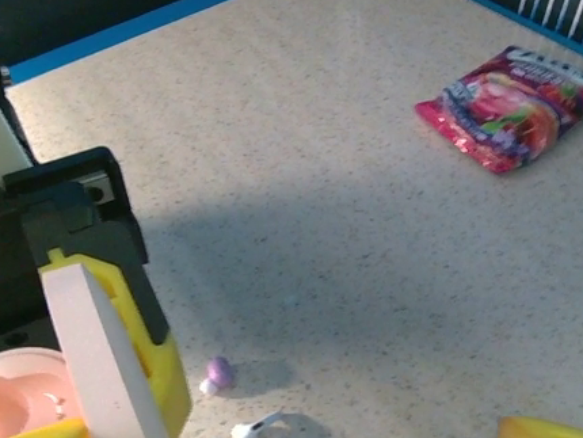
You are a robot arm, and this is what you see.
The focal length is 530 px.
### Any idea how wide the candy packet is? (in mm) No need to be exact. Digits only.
132

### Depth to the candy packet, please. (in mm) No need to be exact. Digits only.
465

